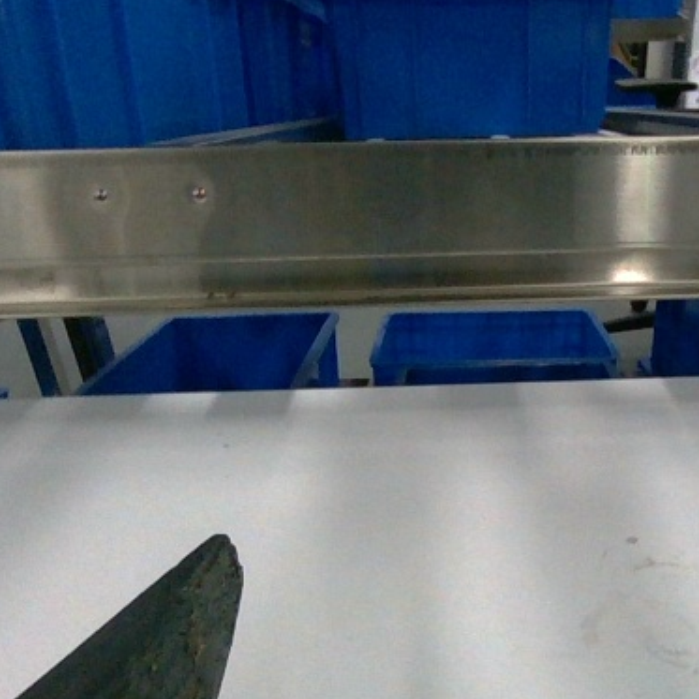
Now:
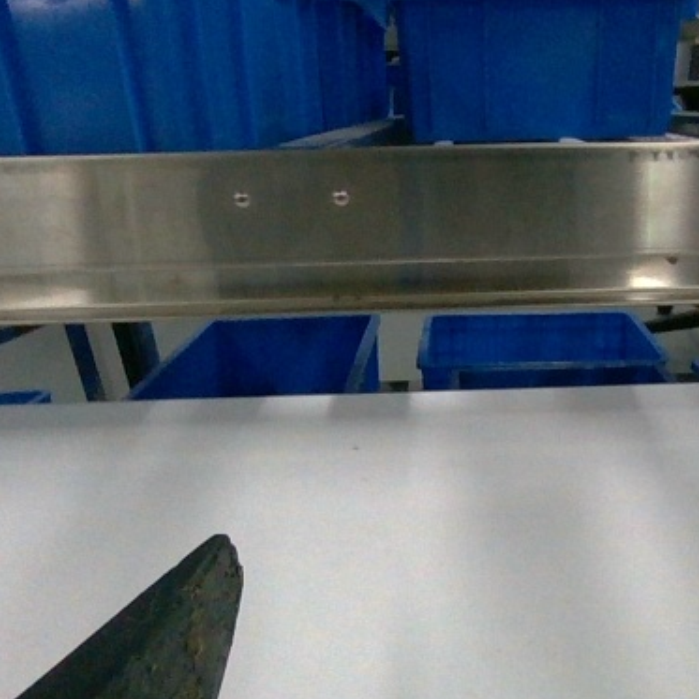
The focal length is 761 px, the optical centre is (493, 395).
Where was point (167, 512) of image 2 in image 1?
[26, 507]
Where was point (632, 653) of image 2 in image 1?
[447, 648]
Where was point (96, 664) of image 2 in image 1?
on the gripper
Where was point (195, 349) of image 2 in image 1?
[151, 346]
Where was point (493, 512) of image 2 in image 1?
[347, 508]
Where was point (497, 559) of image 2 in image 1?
[338, 555]
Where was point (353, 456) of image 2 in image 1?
[223, 452]
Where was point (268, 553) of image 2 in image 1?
[115, 548]
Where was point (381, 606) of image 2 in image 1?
hidden
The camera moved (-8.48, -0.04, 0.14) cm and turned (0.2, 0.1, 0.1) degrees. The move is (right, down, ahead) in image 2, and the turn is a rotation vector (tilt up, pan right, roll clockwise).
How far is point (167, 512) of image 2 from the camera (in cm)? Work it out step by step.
In image 1: (26, 507)
Lens distortion: small
Without the rotation = (26, 507) rotated by (-0.2, -0.1, -0.1) degrees = (24, 511)
Parallax in x = 24 - 167 = -143 px
Pixels from centre = 24 - 493 = -469 px
Depth = (focal length · move right - pixels from centre · move ahead) / parallax = (761 · (-8.48) - (-469) · 0.14) / (-143) = (-6453.28 - (-65.66)) / (-143) = -6387.62 / (-143) = 44.7 cm
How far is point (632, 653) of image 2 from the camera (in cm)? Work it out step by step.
In image 1: (447, 648)
Lens distortion: small
Without the rotation = (447, 648) rotated by (-0.2, -0.1, -0.1) degrees = (446, 651)
Parallax in x = 446 - 632 = -186 px
Pixels from centre = 446 - 493 = -47 px
Depth = (focal length · move right - pixels from centre · move ahead) / parallax = (761 · (-8.48) - (-47) · 0.14) / (-186) = (-6453.28 - (-6.58)) / (-186) = -6446.7 / (-186) = 34.7 cm
